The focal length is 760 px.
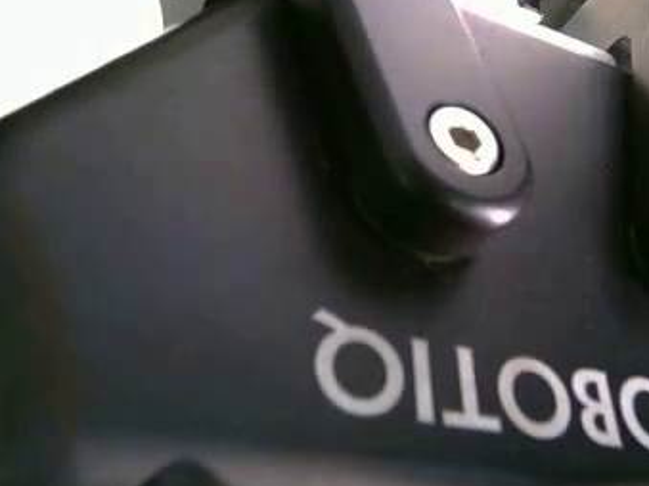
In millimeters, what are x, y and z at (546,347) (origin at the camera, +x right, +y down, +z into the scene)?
(22, 10, 75)

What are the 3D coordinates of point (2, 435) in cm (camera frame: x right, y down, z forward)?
(-2.3, 1.4, 5.9)

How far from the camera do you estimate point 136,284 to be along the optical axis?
2.51 inches

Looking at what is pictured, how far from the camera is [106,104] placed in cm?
7.2

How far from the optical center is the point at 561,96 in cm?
9.6

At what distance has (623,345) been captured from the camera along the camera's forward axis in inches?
3.09

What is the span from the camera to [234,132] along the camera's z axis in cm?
7.5

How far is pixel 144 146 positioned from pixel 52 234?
0.039ft

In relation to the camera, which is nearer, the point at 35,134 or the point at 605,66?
the point at 35,134

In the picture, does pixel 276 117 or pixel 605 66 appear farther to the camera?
pixel 605 66

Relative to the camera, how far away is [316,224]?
0.07m

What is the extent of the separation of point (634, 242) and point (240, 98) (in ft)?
0.16

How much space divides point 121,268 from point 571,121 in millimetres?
59

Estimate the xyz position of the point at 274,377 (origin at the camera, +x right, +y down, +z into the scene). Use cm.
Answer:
(-0.4, 1.1, 6.4)

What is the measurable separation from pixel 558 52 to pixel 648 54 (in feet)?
0.05

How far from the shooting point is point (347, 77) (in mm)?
76

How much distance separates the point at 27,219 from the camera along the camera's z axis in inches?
2.52

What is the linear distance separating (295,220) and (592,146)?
0.04 m

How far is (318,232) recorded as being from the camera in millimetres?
72

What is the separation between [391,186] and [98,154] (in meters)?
0.03
